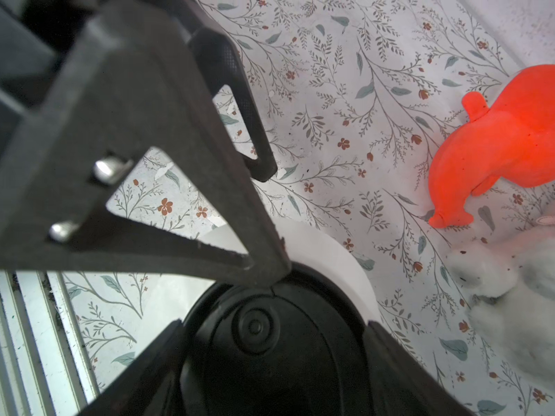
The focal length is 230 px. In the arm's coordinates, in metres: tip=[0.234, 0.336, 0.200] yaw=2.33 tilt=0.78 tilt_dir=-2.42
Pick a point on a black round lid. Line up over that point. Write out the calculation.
Black round lid: pixel (254, 327)
Going straight down, the gripper lands at: (276, 336)
Gap right in the image: about -0.009 m
Gap up in the image: about 0.004 m
Image right, in the arm's axes = (cos(yaw), sin(yaw)) = (cos(2.33), sin(2.33)) = (-0.688, 0.725)
Image up, in the arm's axes = (-sin(yaw), cos(yaw)) = (-0.725, -0.688)
Move = gap right * image right + gap up * image up = -0.009 * (-0.688, 0.725) + 0.004 * (-0.725, -0.688) = (0.003, -0.009) m
New position = tip + move = (0.234, 0.336) + (0.003, -0.009) = (0.237, 0.327) m
Length of the move = sqrt(0.003^2 + (-0.009)^2) = 0.009 m
Lined up already (within 0.02 m)? 0.009 < 0.02, so yes
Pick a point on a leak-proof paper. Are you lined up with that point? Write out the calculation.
Leak-proof paper: pixel (322, 252)
Going straight down, the gripper lands at: (276, 336)
Gap right in the image: about 0.022 m
Gap up in the image: about 0.032 m
Image right, in the arm's axes = (cos(yaw), sin(yaw)) = (cos(2.33), sin(2.33)) = (-0.688, 0.725)
Image up, in the arm's axes = (-sin(yaw), cos(yaw)) = (-0.725, -0.688)
Move = gap right * image right + gap up * image up = 0.022 * (-0.688, 0.725) + 0.032 * (-0.725, -0.688) = (-0.038, -0.006) m
New position = tip + move = (0.234, 0.336) + (-0.038, -0.006) = (0.196, 0.330) m
Length of the move = sqrt((-0.038)^2 + (-0.006)^2) = 0.038 m
Lined up (within 0.02 m)? 0.038 >= 0.02, so no
